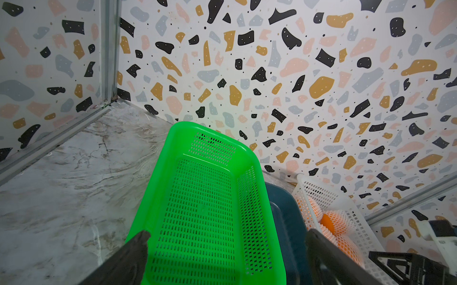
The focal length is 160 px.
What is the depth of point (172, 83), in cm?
48.3
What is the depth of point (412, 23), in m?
0.363
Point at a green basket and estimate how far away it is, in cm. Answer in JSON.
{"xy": [173, 138], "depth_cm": 37.5}
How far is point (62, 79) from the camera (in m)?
0.377
